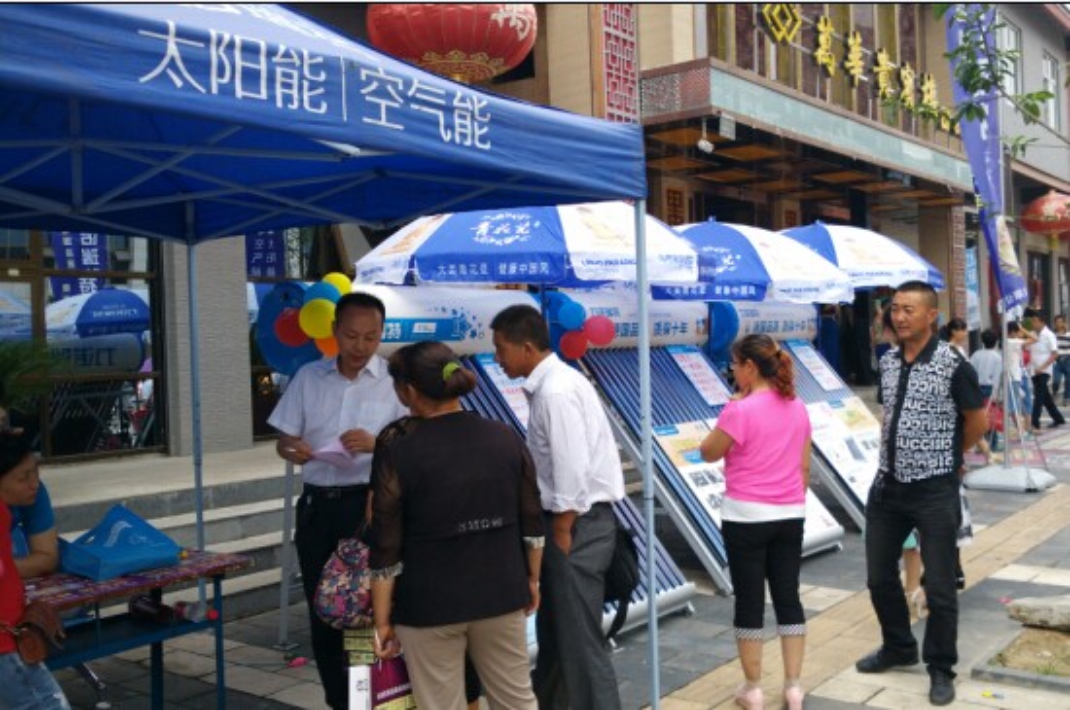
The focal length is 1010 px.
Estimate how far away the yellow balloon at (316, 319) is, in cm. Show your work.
Opposite edges: (316, 299), (316, 340)
Actual span ≈ 19.1 cm
Span in the image = 340 − 299 = 41 px
Distance from the camera = focal length × actual span / span in the image = 1010 × 19.1 / 41 = 470.5 cm
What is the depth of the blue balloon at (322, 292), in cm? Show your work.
Opposite edges: (303, 295), (341, 295)
Actual span ≈ 18.2 cm
Span in the image = 341 − 303 = 38 px
Distance from the camera = focal length × actual span / span in the image = 1010 × 18.2 / 38 = 483.7 cm
